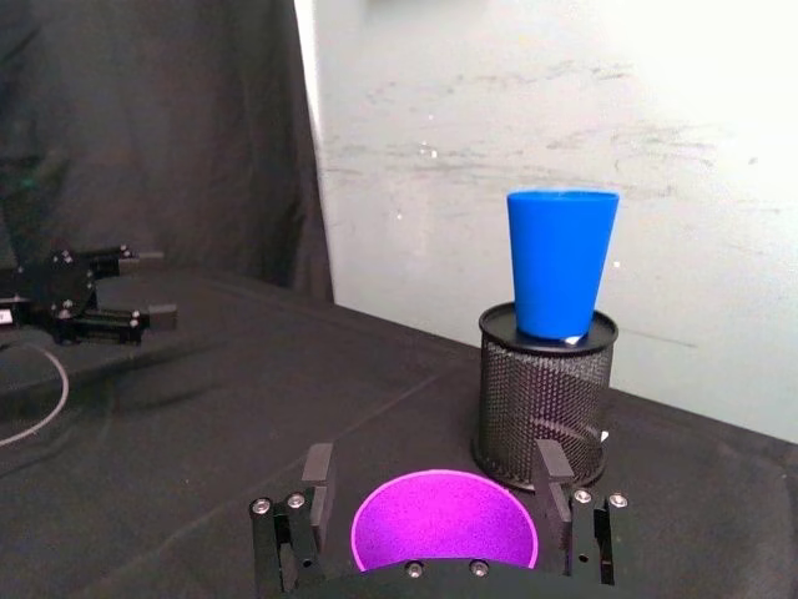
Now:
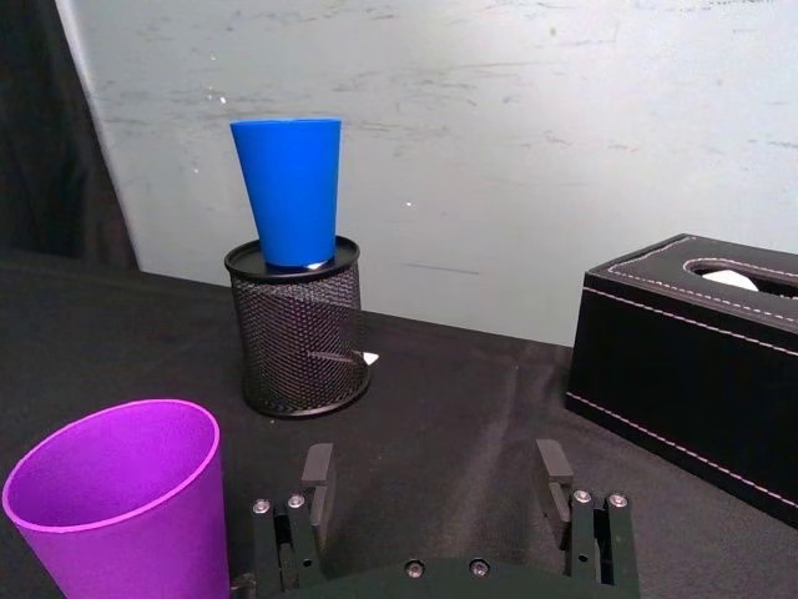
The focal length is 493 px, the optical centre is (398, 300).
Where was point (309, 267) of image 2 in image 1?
[567, 341]
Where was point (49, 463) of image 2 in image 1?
[367, 516]
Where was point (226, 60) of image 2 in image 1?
[442, 118]
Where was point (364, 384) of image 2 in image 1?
[601, 467]
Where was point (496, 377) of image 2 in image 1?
[760, 485]
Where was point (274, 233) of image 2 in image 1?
[535, 304]
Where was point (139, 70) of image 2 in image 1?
[361, 127]
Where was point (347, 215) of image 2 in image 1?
hidden
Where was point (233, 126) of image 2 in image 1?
[509, 199]
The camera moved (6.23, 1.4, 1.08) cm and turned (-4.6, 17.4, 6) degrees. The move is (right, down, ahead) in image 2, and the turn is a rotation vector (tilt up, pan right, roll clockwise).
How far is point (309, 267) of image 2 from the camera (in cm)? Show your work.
Same point in image 1: (567, 341)
Lens distortion: small
Without the rotation = (567, 341) rotated by (4.6, -17.4, -6) degrees = (412, 291)
Shift in x = 412 - 309 = 103 px
Pixels from centre = 412 - 398 = 14 px
Depth = (focal length × move right - pixels from centre × move ahead) / shift = (493 × 6.23 - 14 × 1.08) / 103 = (3071.39 - 15.12) / 103 = 3056.27 / 103 = 29.7 cm
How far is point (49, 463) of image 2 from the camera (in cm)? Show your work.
Same point in image 1: (367, 516)
Lens distortion: small
Without the rotation = (367, 516) rotated by (4.6, -17.4, -6) degrees = (235, 492)
Shift in x = 235 - 49 = 186 px
Pixels from centre = 235 - 398 = -163 px
Depth = (focal length × move right - pixels from centre × move ahead) / shift = (493 × 6.23 - (-163) × 1.08) / 186 = (3071.39 - (-176.04)) / 186 = 3247.43 / 186 = 17.5 cm
